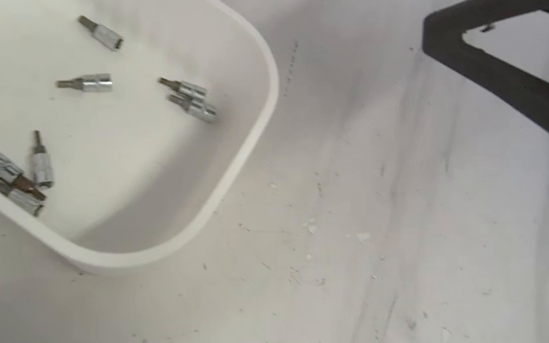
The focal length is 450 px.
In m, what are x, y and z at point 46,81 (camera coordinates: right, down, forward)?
(-0.149, -0.055, 0.271)

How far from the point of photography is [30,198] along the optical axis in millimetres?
233

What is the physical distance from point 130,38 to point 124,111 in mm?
55

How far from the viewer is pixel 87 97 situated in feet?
0.91

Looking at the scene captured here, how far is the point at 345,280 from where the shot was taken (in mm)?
293

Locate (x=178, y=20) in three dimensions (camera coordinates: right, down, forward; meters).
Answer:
(-0.063, -0.091, 0.280)

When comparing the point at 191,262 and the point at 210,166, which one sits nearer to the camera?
the point at 191,262

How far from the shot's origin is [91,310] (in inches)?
9.11

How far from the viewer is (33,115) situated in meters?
0.26

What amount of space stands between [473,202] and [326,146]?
0.12 meters

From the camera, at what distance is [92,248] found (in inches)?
9.51

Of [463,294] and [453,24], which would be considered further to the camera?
[463,294]

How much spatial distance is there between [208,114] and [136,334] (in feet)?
0.45

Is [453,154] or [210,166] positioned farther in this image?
[453,154]

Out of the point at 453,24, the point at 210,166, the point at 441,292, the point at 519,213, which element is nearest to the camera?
the point at 453,24

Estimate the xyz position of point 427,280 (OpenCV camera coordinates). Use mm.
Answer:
(98, 67, 315)

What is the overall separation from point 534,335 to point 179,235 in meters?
0.26

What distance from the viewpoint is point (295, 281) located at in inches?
11.05

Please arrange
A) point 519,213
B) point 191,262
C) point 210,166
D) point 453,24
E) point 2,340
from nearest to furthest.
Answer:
point 453,24 < point 2,340 < point 191,262 < point 210,166 < point 519,213

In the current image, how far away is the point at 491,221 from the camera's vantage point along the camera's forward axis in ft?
1.17

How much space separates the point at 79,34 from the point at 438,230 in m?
0.28

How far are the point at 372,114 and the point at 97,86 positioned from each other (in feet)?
0.68

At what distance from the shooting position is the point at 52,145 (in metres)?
0.26
